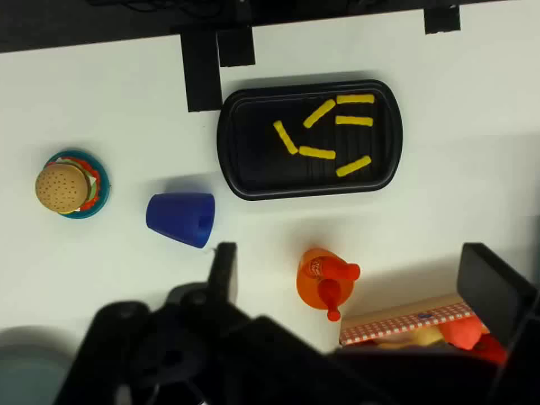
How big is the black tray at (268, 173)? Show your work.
Physical size ~ 25.8 cm
Edges: (217, 147), (401, 133)
Size in pixels = sqrt((401 - 217)**2 + (147 - 133)**2) = 185 px
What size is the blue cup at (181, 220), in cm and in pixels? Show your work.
Physical size ~ 9.3 cm
Edges: (146, 220), (213, 220)
Size in pixels = 213 - 146 = 67 px
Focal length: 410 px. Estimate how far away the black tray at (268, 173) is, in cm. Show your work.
Distance from the camera = focal length * physical size / size in pixels = 410 * 25.8 / 185 = 57.2 cm
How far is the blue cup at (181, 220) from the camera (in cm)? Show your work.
Distance from the camera = focal length * physical size / size in pixels = 410 * 9.3 / 67 = 56.9 cm
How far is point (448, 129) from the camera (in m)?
0.60
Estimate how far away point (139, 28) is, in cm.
134.2
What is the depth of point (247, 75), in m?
0.58
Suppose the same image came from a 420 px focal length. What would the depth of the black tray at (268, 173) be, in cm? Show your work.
Distance from the camera = focal length * physical size / size in pixels = 420 * 25.8 / 185 = 58.6 cm
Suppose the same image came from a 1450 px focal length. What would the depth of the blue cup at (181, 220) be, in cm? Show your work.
Distance from the camera = focal length * physical size / size in pixels = 1450 * 9.3 / 67 = 201.3 cm
